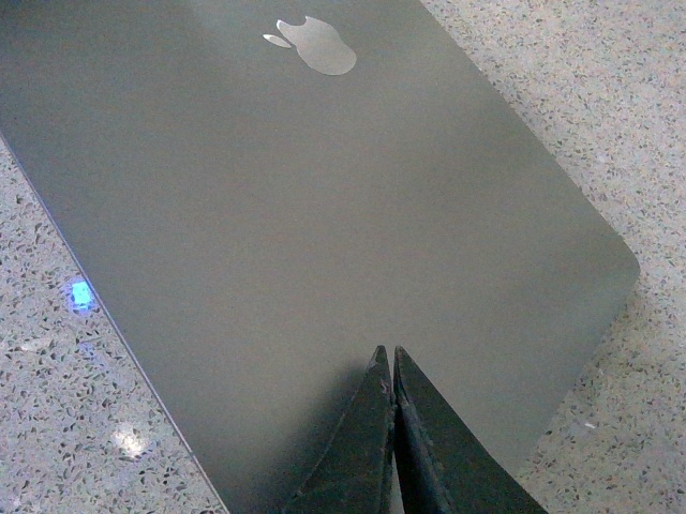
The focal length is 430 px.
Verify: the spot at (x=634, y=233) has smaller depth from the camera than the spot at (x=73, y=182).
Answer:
No.
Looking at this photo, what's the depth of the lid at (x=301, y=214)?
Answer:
116 millimetres.
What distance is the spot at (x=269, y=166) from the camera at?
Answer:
118 millimetres.
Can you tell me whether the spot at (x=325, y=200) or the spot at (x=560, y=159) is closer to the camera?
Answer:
The spot at (x=325, y=200).
